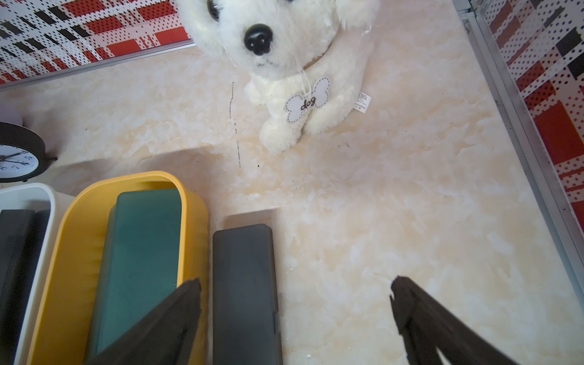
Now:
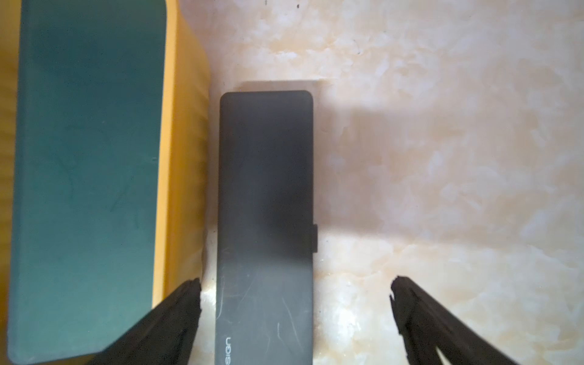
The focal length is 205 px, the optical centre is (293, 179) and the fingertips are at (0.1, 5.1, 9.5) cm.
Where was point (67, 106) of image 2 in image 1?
[129, 264]
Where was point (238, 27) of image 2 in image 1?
[224, 183]
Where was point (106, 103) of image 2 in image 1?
[149, 257]
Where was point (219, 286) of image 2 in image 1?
out of view
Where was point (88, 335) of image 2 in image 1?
out of view
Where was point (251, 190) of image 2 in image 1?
[233, 294]
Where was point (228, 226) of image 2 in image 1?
[218, 323]
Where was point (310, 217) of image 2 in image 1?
[276, 304]
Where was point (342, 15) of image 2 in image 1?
[284, 167]
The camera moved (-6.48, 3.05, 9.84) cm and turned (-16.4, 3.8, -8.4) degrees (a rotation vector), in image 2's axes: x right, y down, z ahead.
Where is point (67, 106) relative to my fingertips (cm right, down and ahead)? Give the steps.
Match in image 1: (129, 264)
Lens distortion: small, but non-square pixels can throw off triangulation
Estimated depth ≈ 11.3 cm
Right of the camera ≈ -12.5 cm
Down from the camera ≈ -3.8 cm
Offset = (right, down, depth) - fingertips = (-12.5, -3.8, 11.3) - (0.1, 5.1, 9.5) = (-12.6, -8.9, 1.8) cm
Between the fingers? no
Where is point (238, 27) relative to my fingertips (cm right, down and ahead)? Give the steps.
Match in image 1: (224, 183)
Lens distortion: small, but non-square pixels can throw off triangulation
Estimated depth ≈ 17.9 cm
Right of the camera ≈ -4.8 cm
Down from the camera ≈ -12.4 cm
Offset = (right, down, depth) - fingertips = (-4.8, -12.4, 17.9) - (0.1, 5.1, 9.5) = (-4.9, -17.5, 8.4) cm
Between the fingers? no
